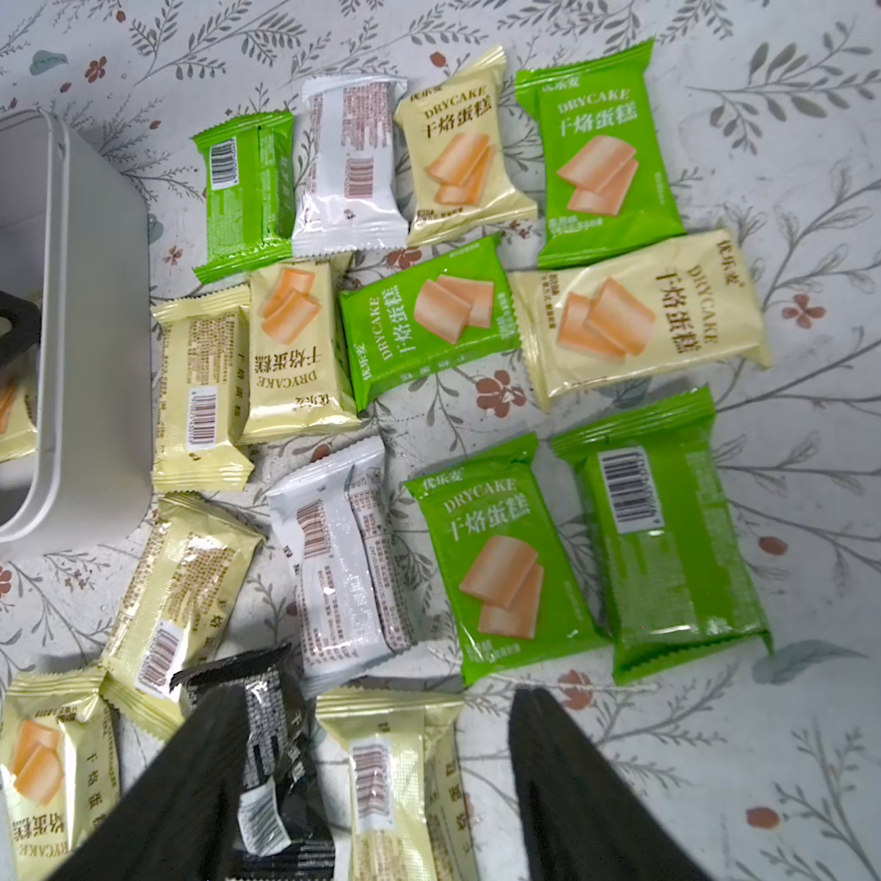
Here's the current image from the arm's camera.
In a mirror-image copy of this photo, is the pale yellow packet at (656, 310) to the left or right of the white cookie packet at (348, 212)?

left

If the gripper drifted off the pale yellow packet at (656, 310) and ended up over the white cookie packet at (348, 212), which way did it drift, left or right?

left

